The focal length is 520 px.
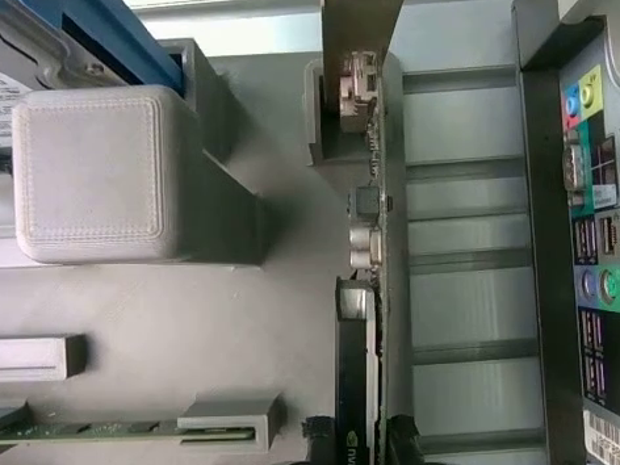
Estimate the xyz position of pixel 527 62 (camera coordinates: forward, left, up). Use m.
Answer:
(0.204, -0.086, 0.067)

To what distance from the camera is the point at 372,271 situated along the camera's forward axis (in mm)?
147

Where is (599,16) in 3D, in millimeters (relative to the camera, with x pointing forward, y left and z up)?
(171, -96, 72)

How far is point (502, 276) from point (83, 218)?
0.18 metres

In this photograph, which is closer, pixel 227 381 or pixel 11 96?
pixel 11 96

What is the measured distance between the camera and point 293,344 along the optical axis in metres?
0.22

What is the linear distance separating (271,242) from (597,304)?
13.3cm

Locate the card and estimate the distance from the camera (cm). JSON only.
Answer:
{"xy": [355, 350], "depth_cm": 14.1}

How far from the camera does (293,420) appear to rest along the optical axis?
0.22 meters

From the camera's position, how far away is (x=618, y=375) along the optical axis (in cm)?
17.5

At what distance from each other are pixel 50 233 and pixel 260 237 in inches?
5.51

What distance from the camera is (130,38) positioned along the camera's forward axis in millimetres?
151

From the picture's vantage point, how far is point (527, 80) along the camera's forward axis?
8.29 inches

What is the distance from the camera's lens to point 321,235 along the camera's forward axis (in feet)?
0.74

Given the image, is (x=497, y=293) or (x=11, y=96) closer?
(x=11, y=96)

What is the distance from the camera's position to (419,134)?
0.752 feet

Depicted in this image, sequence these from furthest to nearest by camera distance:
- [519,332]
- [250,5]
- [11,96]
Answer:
[250,5], [519,332], [11,96]

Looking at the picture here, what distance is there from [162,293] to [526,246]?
6.32 inches
